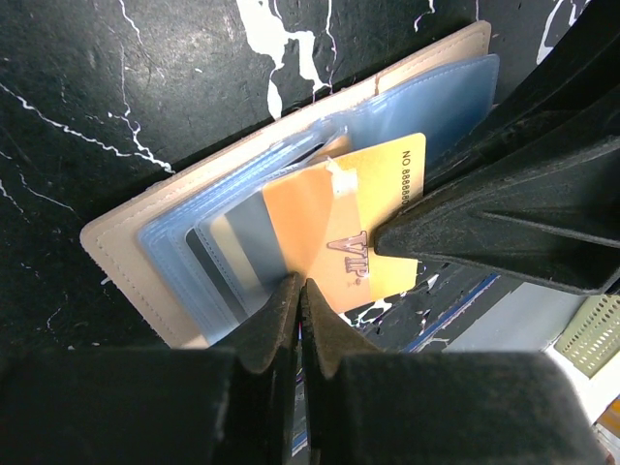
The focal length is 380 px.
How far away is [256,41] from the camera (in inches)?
3.95

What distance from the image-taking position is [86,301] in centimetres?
11.2

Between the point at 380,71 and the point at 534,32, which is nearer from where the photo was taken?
the point at 380,71

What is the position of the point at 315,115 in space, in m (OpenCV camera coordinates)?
(0.004, -0.038, 0.120)

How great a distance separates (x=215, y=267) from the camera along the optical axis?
0.403 ft

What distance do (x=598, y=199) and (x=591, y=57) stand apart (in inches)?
1.68

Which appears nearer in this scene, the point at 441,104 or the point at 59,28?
the point at 59,28

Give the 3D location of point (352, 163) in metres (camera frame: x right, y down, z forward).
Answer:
(0.016, -0.023, 0.121)

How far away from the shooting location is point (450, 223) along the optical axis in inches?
5.06

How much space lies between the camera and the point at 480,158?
0.422ft

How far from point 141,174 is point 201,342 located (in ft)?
0.217

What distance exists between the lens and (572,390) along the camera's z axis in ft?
0.107

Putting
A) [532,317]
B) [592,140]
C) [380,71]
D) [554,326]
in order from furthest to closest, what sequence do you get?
[554,326], [532,317], [380,71], [592,140]

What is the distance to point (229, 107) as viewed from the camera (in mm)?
106

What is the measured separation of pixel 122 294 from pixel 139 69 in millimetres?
67

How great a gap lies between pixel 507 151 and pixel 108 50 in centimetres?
11.9

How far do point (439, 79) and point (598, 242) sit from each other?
7.5cm

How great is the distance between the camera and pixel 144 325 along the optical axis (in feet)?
0.424

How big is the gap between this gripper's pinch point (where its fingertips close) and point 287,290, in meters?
0.028

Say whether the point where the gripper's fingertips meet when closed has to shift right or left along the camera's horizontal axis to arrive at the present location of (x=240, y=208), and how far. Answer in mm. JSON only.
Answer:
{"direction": "left", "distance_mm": 17}

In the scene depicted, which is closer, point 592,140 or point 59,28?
point 59,28

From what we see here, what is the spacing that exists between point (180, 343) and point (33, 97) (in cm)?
8.7

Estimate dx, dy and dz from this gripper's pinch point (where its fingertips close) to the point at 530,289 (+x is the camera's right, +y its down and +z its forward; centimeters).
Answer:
(24.6, 3.9, 25.6)

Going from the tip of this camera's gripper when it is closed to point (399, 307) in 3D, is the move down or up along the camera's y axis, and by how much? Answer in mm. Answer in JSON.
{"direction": "down", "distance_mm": 27}

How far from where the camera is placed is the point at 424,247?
0.447ft

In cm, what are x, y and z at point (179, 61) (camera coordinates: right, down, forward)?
(-3.0, -4.3, 9.2)

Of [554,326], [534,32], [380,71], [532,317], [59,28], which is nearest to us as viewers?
[59,28]
